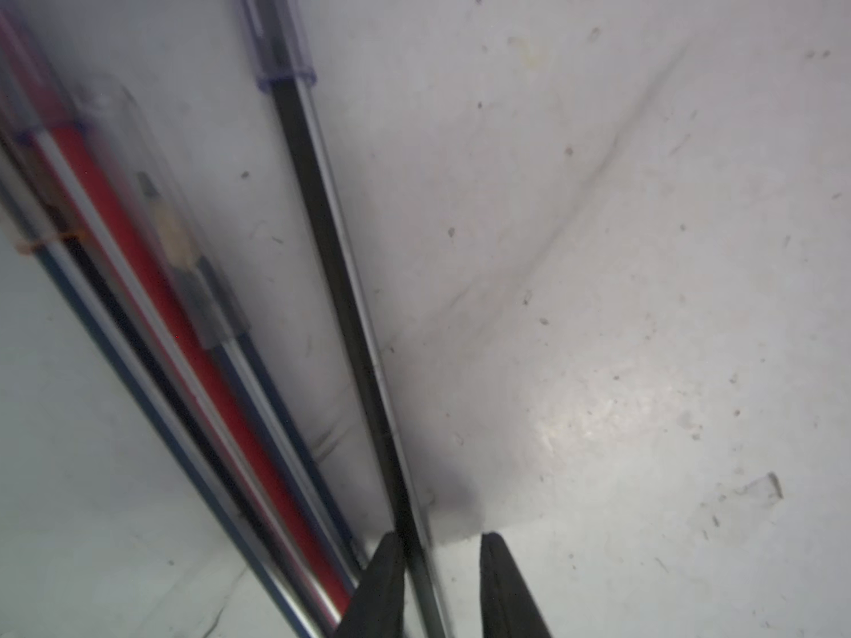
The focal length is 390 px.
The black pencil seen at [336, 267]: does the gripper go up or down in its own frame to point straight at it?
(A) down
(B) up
(B)
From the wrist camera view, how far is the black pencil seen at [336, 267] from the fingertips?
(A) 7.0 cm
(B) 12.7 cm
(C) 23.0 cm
(A)
